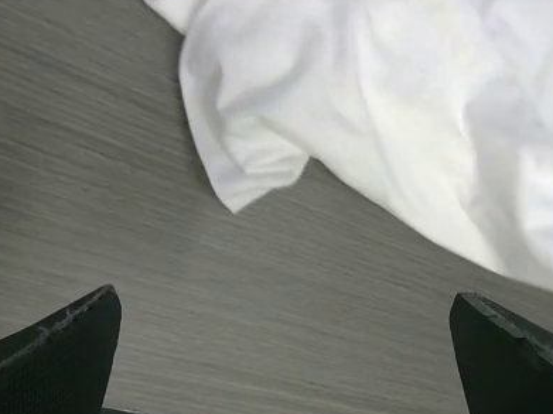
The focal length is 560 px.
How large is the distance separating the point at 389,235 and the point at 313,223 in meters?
0.06

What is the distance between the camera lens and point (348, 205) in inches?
13.67

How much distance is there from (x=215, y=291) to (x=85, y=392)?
19.6 centimetres

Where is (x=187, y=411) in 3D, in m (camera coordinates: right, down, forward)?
(-0.052, 0.120, 0.322)

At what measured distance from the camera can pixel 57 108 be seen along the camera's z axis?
10.85 inches

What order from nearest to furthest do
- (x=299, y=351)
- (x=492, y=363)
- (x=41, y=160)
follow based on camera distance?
(x=492, y=363), (x=41, y=160), (x=299, y=351)

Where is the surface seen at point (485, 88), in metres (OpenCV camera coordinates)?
(0.137, -0.077, 0.359)

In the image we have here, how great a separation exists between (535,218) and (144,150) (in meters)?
0.24

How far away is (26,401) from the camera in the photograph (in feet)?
0.32

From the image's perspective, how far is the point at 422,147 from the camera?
0.34 m

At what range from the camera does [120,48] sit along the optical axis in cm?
28.4

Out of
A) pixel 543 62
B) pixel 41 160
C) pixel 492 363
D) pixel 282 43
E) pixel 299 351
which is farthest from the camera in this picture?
pixel 543 62

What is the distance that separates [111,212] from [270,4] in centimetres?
13.9

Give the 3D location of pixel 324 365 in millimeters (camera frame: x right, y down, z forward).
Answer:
(31, 103, 355)

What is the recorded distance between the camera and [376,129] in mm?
323

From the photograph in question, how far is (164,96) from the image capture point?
0.968ft

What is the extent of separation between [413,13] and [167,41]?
0.486 feet

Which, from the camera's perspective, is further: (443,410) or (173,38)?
(443,410)

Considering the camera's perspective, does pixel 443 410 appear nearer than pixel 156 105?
No

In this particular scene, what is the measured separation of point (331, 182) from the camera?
34.0 cm

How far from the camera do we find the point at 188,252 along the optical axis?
310mm

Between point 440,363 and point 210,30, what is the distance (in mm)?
276

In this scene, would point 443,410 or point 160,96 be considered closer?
point 160,96
